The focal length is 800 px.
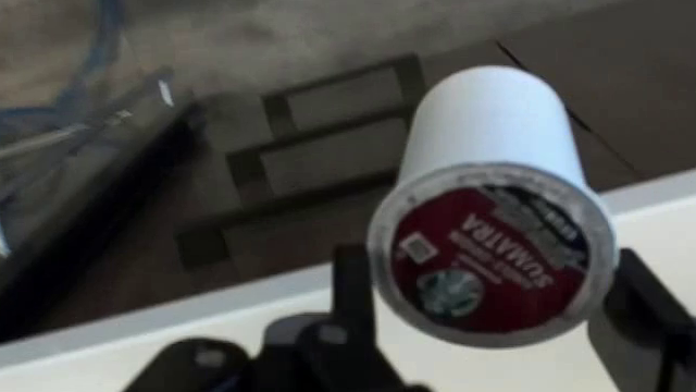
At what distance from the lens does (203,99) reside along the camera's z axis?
1396mm

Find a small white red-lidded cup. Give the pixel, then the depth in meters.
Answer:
[489, 115], 0.164 meters

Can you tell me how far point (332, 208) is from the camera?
2.093ft

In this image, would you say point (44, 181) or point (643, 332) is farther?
point (44, 181)

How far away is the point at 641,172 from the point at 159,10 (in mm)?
997

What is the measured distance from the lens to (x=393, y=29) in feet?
4.430

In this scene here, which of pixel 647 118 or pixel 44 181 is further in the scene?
pixel 44 181

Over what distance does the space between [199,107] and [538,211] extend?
118.5cm

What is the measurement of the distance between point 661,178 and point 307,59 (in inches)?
35.80

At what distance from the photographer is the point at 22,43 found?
137.5cm

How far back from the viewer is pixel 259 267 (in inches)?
21.84

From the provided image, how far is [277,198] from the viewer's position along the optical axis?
66.9 cm

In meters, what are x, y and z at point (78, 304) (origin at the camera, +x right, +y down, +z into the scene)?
(-0.205, 0.083, 0.602)

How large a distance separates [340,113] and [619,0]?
0.602m

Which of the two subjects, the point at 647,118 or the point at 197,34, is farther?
the point at 197,34

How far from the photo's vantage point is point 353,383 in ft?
0.367

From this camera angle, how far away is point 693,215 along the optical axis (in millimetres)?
468

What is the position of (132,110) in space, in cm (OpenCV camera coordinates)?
(-30.4, -12.0, 112.1)
